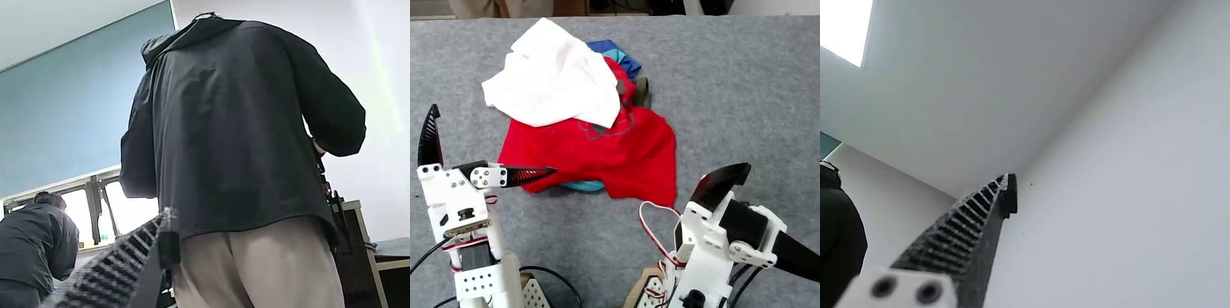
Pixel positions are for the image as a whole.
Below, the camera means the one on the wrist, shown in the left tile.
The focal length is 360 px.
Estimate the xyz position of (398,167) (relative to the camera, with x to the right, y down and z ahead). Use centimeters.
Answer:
(95.8, 6.7, 182.4)

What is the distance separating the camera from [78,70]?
8.519 feet

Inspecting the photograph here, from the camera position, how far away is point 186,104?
2.318 ft

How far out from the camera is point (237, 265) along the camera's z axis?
2.183 ft

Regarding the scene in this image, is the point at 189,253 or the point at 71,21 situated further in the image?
the point at 71,21

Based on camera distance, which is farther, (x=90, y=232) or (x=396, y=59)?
(x=90, y=232)

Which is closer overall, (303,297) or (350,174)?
(303,297)

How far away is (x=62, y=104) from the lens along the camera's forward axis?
262.1cm

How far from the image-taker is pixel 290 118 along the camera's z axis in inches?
27.54

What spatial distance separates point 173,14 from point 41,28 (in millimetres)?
958

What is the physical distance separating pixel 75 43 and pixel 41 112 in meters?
0.575

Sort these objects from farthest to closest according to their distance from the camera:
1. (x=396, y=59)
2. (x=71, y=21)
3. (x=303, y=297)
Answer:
(x=71, y=21)
(x=396, y=59)
(x=303, y=297)

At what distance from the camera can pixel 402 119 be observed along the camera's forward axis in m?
1.774

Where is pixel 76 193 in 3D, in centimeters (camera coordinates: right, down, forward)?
(-94.7, 29.1, 262.6)

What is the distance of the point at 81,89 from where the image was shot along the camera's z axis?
2.572 metres

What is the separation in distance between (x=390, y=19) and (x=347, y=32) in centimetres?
20.5

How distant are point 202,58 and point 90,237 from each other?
6.937 ft

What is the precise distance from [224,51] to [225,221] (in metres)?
0.350

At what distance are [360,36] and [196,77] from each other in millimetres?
1500

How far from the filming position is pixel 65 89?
262.6 cm

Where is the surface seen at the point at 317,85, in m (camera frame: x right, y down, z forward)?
(0.243, -0.147, 0.787)

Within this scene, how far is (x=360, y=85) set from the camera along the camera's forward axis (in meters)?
1.888

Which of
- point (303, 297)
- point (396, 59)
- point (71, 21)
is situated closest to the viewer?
point (303, 297)
